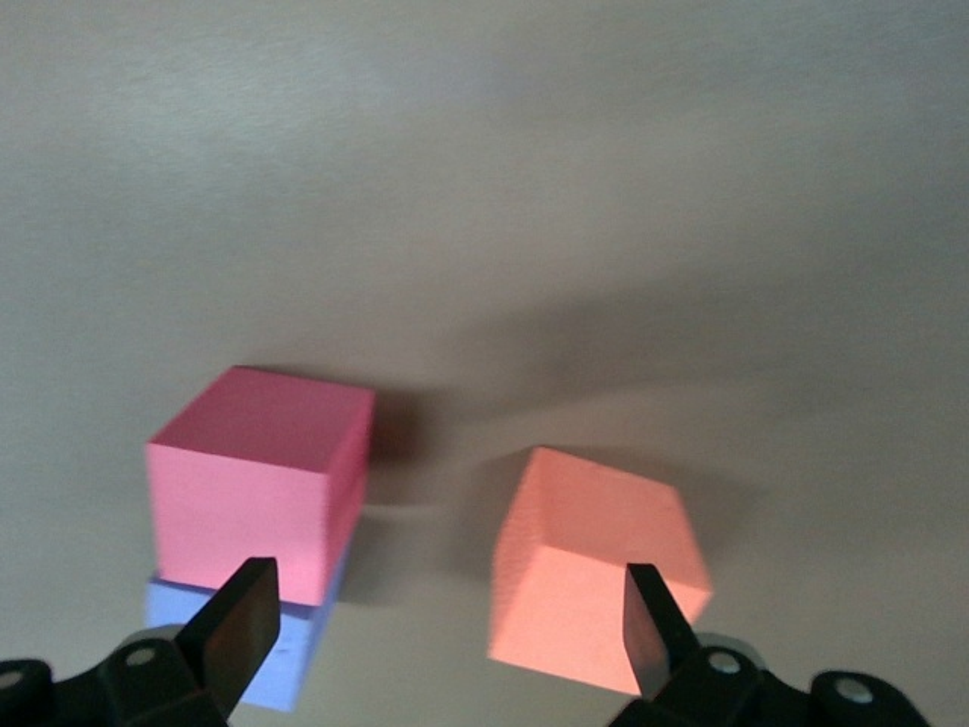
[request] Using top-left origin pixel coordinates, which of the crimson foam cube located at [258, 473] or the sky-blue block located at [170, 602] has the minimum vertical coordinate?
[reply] the crimson foam cube
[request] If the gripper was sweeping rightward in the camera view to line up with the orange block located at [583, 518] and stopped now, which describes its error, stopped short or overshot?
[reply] stopped short
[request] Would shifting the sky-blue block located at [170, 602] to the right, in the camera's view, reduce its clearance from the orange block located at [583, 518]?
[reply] yes
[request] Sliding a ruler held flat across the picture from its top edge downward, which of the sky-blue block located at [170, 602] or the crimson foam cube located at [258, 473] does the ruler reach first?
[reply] the crimson foam cube
